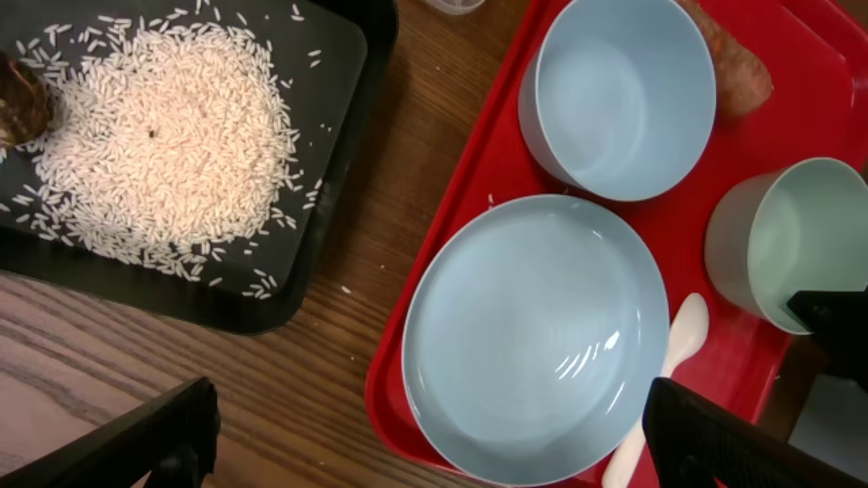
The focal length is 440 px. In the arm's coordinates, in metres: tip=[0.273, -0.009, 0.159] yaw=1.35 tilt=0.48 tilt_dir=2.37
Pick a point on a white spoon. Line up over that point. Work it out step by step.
White spoon: pixel (688, 331)
Going straight down, the gripper lands at: (356, 285)
Gap right in the image ≈ 0.237 m
Gap up in the image ≈ -0.038 m
Image right, in the arm's axes = (cos(yaw), sin(yaw)) = (cos(1.35), sin(1.35)) = (0.219, 0.976)
Image up, in the arm's axes = (-sin(yaw), cos(yaw)) = (-0.976, 0.219)
Move = gap right * image right + gap up * image up = 0.237 * (0.219, 0.976) + (-0.038) * (-0.976, 0.219) = (0.089, 0.223) m
Goal = tip + move = (0.273, -0.009) + (0.089, 0.223) = (0.362, 0.214) m
Distance to move = sqrt(0.089^2 + 0.223^2) = 0.240 m
Lined up to begin with (within 0.02 m)? 0.240 >= 0.02, so no
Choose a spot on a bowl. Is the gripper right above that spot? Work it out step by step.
Bowl: pixel (619, 94)
Going straight down, the gripper lands at: (356, 285)
Gap right in the image ≈ 0.171 m
Gap up in the image ≈ 0.125 m
Image right, in the arm's axes = (cos(yaw), sin(yaw)) = (cos(1.35), sin(1.35)) = (0.219, 0.976)
Image up, in the arm's axes = (-sin(yaw), cos(yaw)) = (-0.976, 0.219)
Move = gap right * image right + gap up * image up = 0.171 * (0.219, 0.976) + 0.125 * (-0.976, 0.219) = (-0.085, 0.194) m
Goal = tip + move = (0.273, -0.009) + (-0.085, 0.194) = (0.188, 0.185) m
Distance to move = sqrt((-0.085)^2 + 0.194^2) = 0.212 m
Lined up (within 0.02 m)? 0.212 >= 0.02, so no
